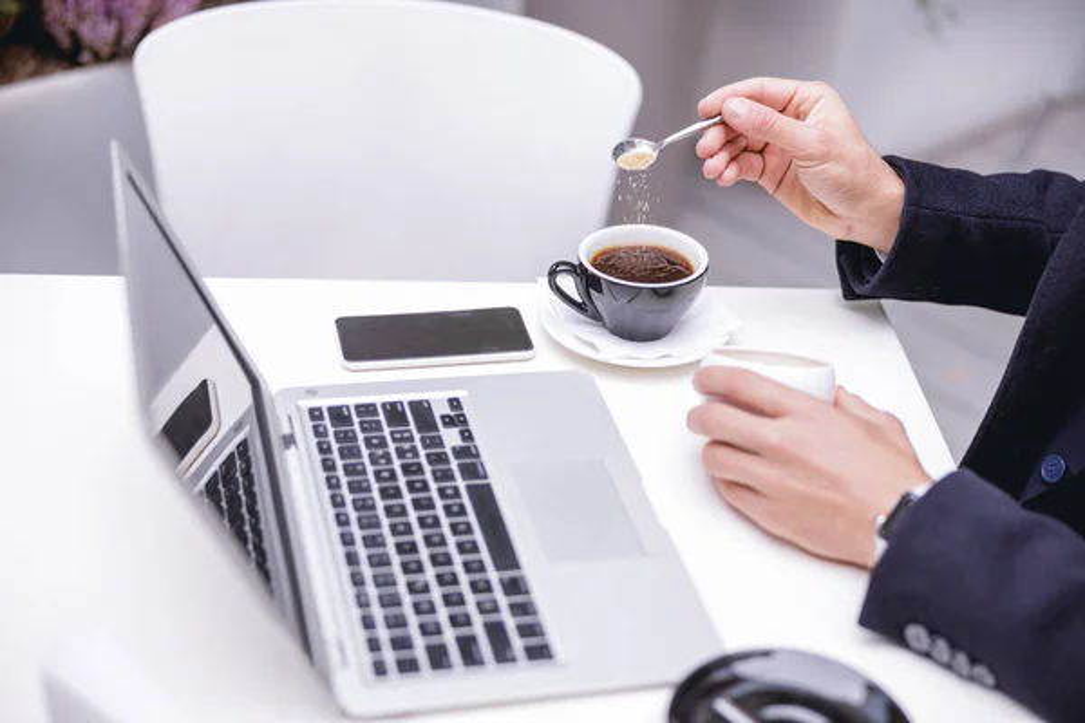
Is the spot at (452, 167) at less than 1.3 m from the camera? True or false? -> false
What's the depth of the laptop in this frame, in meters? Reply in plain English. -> Roughly 1.19 m from the viewpoint.
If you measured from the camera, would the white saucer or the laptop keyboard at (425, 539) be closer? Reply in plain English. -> the laptop keyboard
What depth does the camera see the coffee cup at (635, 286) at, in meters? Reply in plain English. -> 1.34 m.
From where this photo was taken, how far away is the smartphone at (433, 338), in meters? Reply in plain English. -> 1.37 m.
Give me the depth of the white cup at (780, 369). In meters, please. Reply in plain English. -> About 1.25 m from the camera.
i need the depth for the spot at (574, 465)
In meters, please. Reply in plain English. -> That's 1.25 m.
